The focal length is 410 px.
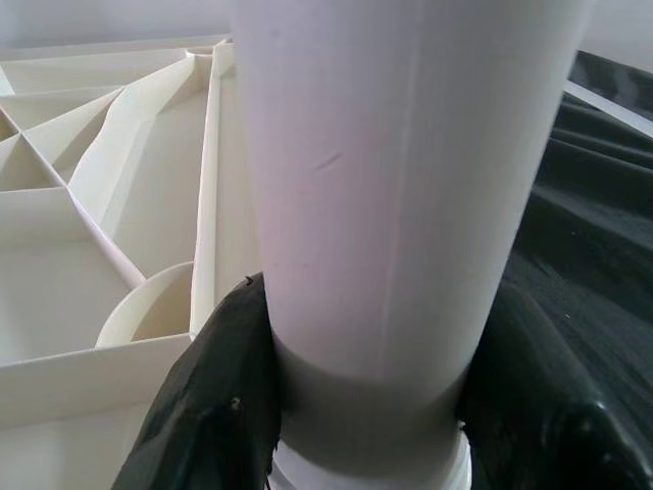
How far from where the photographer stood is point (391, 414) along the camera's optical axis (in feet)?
0.212

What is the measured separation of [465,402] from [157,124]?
0.298 metres

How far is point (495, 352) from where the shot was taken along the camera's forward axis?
0.202ft

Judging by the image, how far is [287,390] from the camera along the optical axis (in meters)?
0.069

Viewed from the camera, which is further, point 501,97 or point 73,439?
point 73,439

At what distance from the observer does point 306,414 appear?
0.229 ft

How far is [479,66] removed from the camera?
49mm

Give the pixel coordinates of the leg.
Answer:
(398, 204)

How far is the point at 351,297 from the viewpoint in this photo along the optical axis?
5.4 cm

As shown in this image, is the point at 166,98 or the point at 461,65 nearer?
the point at 461,65

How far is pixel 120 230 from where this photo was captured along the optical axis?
8.35 inches

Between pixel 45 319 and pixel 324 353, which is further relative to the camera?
pixel 45 319

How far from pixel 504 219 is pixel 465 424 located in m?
0.036

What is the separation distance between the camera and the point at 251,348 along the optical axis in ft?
0.204

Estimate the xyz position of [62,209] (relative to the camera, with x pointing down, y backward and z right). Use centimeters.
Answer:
(-1.5, -21.5, -13.8)

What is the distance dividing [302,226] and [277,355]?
0.026 m

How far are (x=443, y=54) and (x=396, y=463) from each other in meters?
0.065

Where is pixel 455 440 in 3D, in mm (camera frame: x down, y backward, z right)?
(37, -74, 23)
